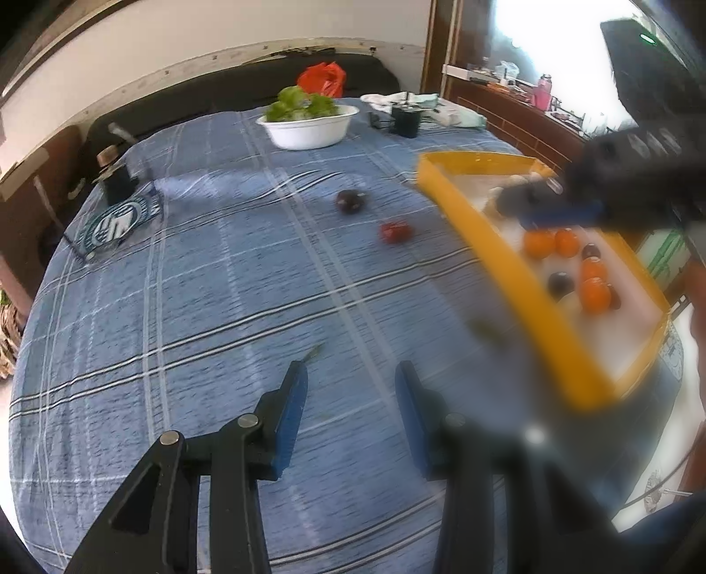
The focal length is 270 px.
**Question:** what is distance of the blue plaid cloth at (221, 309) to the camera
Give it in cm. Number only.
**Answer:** 19.0

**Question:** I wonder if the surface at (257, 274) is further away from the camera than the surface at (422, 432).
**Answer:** Yes.

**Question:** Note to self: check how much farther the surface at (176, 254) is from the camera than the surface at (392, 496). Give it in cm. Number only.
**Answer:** 10.5

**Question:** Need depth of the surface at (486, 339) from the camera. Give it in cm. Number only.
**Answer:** 18.2

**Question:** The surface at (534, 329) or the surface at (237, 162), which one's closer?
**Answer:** surface at (534, 329)

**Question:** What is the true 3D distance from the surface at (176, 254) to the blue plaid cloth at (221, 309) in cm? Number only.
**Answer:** 9.5

